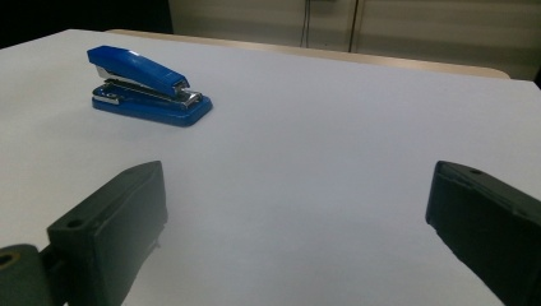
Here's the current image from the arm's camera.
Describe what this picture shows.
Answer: A blue stapler rests on a white table, with two dark gripper fingers reaching in from the left and right sides.
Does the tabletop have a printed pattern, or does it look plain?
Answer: The tabletop looks plain, with no printed pattern.
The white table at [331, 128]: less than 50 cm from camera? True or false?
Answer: true
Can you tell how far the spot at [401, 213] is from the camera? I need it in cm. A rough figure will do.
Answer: The spot at [401, 213] sits about 18 cm away.
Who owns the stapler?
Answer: The photo can't tell us who owns it.
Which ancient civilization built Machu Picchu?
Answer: Machu Picchu was built by the Inca.
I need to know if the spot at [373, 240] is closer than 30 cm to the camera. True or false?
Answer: true
